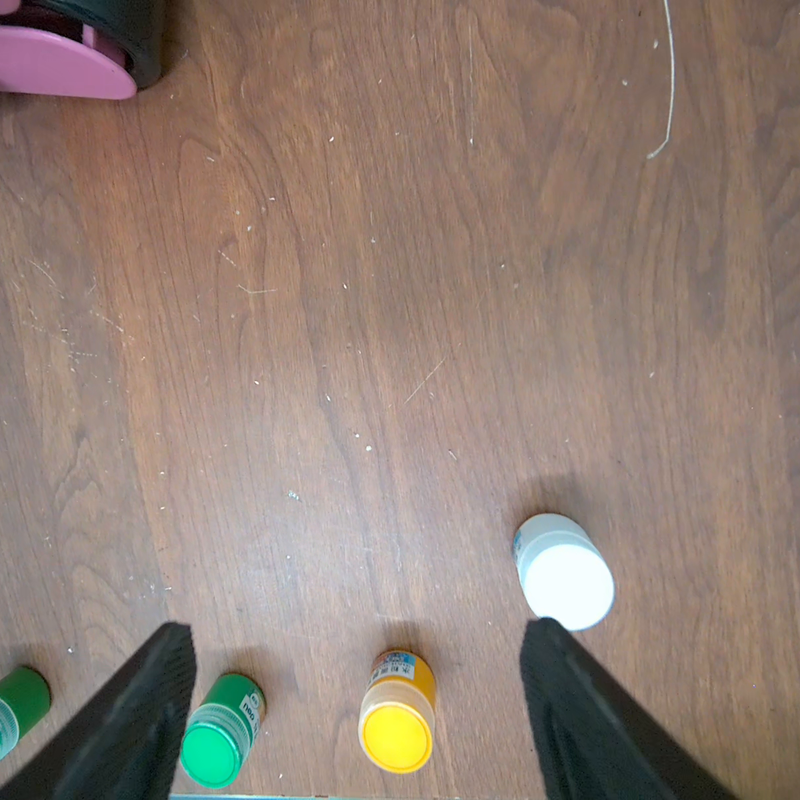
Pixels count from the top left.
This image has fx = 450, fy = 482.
the green-lidded can near (x=3, y=715) forward distance from tips along the gripper's pointing direction (m) ... 0.08
fingertip-to-green-lidded can near (x=3, y=715) lateral offset (m; positive means right) ... -0.20
